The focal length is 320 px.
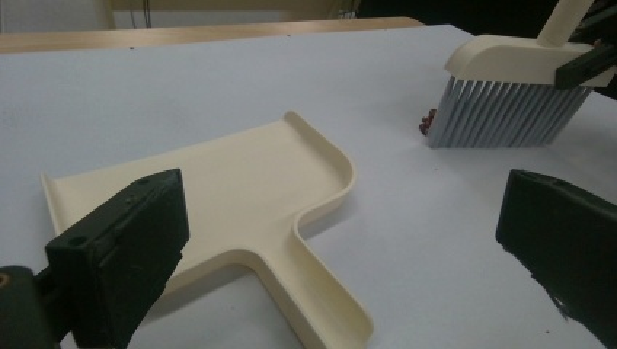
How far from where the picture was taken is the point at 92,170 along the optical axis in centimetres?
20.0

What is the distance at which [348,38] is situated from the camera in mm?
482

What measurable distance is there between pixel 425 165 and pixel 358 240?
0.112 m

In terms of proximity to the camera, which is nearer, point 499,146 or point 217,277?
point 217,277

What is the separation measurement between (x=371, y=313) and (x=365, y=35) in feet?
1.504

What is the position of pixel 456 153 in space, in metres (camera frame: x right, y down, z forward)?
(0.138, -0.020, 0.295)

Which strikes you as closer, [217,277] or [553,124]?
[217,277]

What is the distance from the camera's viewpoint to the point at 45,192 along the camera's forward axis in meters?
0.165

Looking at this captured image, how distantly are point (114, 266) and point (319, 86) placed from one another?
12.17 inches

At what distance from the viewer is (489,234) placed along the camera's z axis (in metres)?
0.224

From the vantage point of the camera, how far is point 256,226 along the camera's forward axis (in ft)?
0.631

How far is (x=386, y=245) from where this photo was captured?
7.94 inches

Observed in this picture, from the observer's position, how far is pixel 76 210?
0.175m

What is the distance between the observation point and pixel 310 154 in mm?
245

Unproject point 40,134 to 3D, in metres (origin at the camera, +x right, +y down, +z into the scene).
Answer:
(-0.186, -0.028, 0.217)

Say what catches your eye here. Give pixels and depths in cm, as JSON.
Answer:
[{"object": "small red scrap", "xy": [427, 121], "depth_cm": 31.4}]

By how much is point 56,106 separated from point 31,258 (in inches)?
5.52

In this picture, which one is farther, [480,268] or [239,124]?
[239,124]
